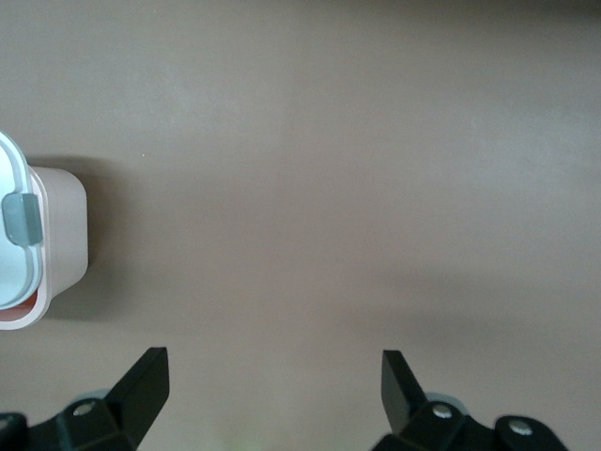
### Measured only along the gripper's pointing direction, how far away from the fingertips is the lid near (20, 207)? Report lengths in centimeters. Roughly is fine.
Around 28 centimeters forward.

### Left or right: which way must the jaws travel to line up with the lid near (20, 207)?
It's left for the lid near (20, 207).

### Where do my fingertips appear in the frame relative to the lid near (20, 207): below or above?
In the frame, the fingertips are below the lid near (20, 207).

